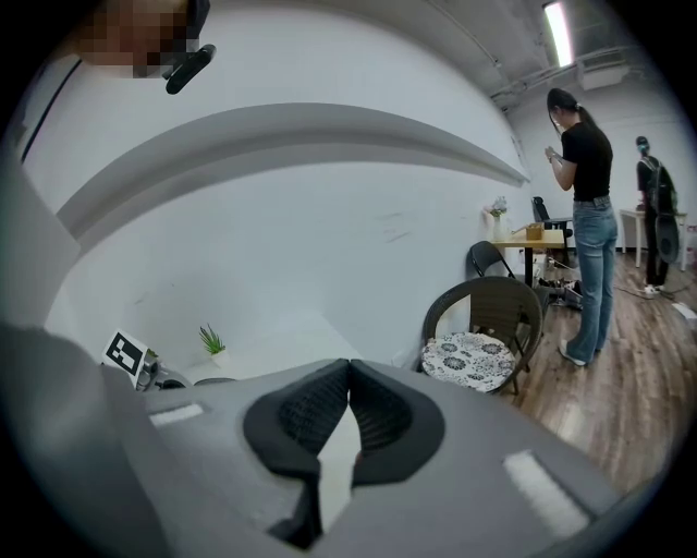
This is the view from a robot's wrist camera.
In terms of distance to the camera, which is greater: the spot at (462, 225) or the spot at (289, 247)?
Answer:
spot at (462, 225)
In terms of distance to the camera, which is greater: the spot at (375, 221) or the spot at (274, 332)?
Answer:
spot at (375, 221)
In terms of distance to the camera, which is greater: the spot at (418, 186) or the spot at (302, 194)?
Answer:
spot at (418, 186)
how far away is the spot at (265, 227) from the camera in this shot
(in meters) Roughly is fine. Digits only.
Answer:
0.51
